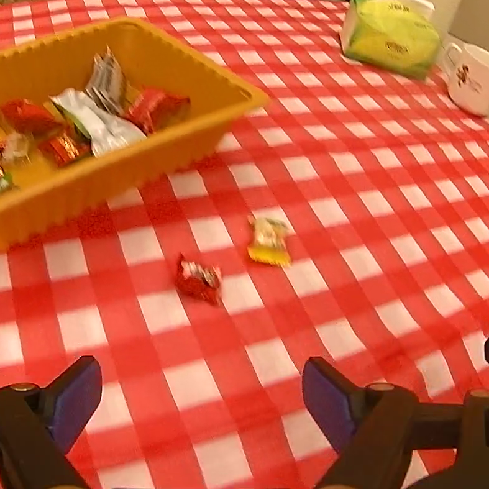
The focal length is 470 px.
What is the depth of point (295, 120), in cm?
48.0
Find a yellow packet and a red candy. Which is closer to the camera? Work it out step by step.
Yellow packet: pixel (269, 240), depth ≈ 34.9 cm
Red candy: pixel (198, 279), depth ≈ 31.0 cm
Depths: 31.0 < 34.9
Closer to the camera: red candy
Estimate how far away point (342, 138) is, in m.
0.464
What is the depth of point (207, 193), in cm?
38.6
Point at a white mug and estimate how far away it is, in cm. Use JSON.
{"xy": [479, 79], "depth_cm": 53.8}
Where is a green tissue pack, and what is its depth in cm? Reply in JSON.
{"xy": [392, 34], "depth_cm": 57.0}
